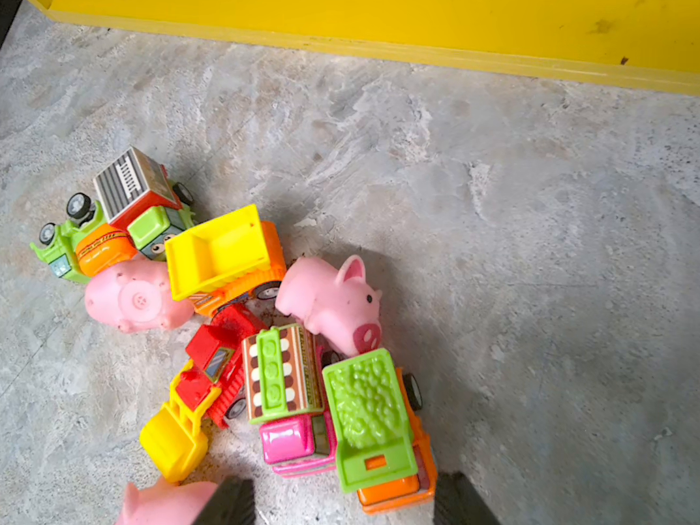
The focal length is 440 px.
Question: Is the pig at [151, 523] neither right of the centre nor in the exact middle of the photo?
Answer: yes

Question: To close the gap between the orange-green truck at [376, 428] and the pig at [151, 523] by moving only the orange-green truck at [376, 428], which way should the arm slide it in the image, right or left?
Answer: left

